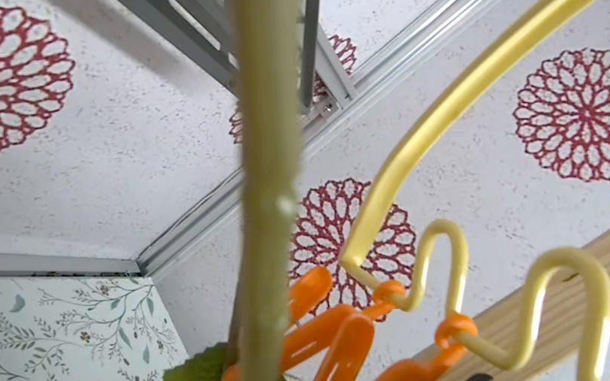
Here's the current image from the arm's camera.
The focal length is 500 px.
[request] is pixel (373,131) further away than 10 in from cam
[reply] Yes.
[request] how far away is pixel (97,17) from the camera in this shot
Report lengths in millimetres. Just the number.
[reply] 403
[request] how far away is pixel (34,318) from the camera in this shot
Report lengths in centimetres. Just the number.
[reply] 51.9
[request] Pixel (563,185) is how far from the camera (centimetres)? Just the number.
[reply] 69.8
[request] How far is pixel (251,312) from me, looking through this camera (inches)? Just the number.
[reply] 2.7
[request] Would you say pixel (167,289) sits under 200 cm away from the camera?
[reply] Yes.
